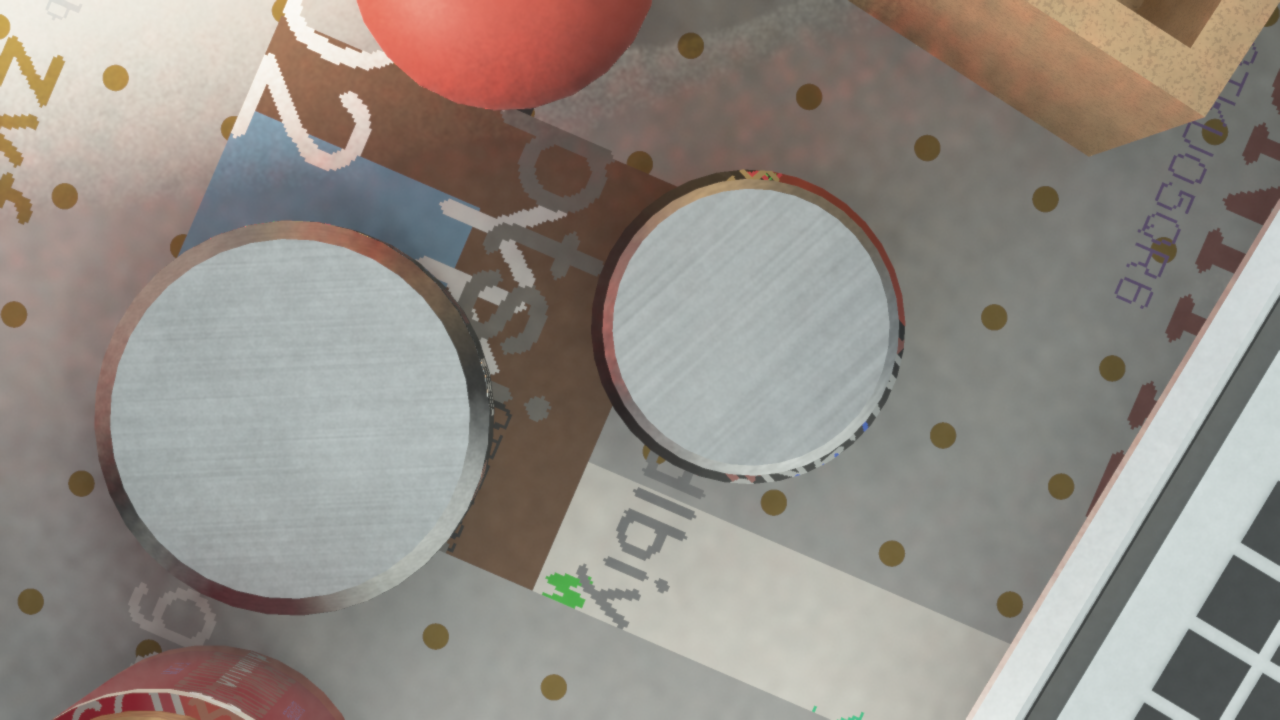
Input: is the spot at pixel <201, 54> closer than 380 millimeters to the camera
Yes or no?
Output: no
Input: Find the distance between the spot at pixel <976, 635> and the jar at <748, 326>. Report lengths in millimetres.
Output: 135
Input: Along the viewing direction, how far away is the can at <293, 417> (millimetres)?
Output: 790
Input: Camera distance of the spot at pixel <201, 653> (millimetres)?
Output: 800
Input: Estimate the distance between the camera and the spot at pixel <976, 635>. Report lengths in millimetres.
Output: 825
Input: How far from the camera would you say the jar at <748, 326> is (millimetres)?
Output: 722
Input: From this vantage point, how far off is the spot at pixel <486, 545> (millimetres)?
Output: 825
